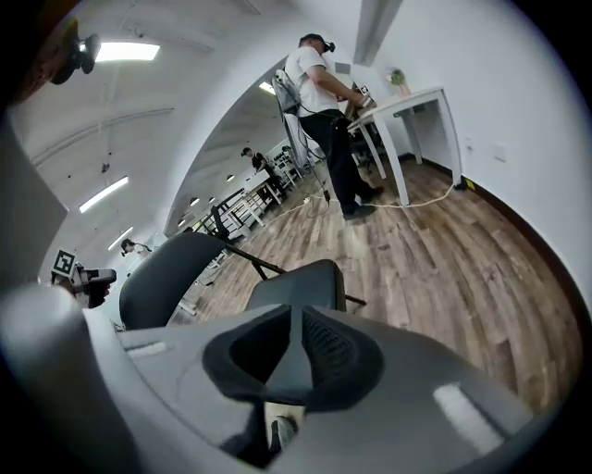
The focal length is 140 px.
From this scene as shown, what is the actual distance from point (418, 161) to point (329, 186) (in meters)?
1.60

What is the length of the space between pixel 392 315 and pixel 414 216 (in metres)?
0.75

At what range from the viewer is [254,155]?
10.958 ft

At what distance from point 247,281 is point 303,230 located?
3.095ft

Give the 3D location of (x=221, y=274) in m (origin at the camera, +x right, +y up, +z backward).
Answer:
(-1.405, -0.711, -2.372)

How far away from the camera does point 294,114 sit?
0.89m

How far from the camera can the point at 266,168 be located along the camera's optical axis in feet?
11.53

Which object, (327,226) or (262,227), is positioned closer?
(327,226)

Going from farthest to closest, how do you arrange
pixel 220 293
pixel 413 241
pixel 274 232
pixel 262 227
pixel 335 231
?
pixel 262 227, pixel 274 232, pixel 220 293, pixel 335 231, pixel 413 241

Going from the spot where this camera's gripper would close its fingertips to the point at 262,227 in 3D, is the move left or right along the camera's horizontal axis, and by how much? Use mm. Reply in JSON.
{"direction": "left", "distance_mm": 792}

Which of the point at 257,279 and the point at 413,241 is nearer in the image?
the point at 413,241

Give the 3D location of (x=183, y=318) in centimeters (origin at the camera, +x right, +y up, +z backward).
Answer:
(-206.4, -148.9, -190.9)

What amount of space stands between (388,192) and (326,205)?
2.906 ft

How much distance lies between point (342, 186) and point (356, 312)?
99.7 centimetres

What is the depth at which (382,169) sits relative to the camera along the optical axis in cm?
151.0

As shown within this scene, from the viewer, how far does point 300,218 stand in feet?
7.08

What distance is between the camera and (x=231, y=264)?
245.3cm

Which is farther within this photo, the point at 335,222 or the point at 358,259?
the point at 335,222

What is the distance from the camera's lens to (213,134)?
228.1cm

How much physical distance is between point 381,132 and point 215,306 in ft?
8.03

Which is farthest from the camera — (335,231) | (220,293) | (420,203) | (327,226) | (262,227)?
(262,227)

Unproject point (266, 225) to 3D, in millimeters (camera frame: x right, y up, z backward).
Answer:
(-663, 244, -3038)

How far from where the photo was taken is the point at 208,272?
303.3cm

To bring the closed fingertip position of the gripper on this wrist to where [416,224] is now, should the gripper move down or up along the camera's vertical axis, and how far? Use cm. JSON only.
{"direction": "up", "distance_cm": 13.6}

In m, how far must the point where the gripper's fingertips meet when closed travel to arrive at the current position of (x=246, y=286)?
1.62

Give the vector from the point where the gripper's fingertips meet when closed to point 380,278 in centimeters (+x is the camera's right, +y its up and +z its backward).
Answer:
(48.5, -18.6, -60.3)

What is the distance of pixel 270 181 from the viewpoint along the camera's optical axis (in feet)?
12.58
